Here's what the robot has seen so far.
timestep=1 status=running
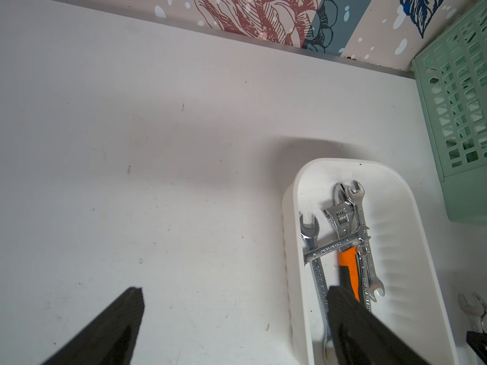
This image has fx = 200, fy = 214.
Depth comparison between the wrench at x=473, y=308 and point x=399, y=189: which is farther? The wrench at x=473, y=308
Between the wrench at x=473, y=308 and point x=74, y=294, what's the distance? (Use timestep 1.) About 0.54 m
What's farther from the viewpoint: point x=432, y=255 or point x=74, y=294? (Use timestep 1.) Point x=432, y=255
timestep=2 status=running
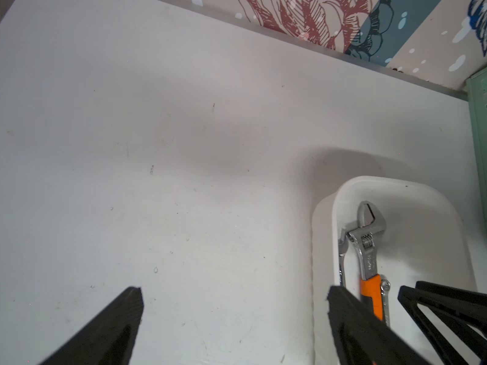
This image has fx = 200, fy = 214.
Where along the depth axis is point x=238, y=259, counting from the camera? About 0.25 m
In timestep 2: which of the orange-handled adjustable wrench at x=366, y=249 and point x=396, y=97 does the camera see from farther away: Point x=396, y=97
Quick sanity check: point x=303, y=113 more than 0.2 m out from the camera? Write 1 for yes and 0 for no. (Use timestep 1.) 1
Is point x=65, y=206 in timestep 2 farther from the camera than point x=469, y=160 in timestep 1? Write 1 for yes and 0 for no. 0
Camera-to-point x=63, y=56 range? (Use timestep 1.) About 0.30 m
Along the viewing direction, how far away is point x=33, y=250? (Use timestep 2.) About 0.21 m
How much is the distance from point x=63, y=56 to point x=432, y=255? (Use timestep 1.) About 0.64 m
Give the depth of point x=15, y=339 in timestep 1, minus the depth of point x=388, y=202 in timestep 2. -0.08 m
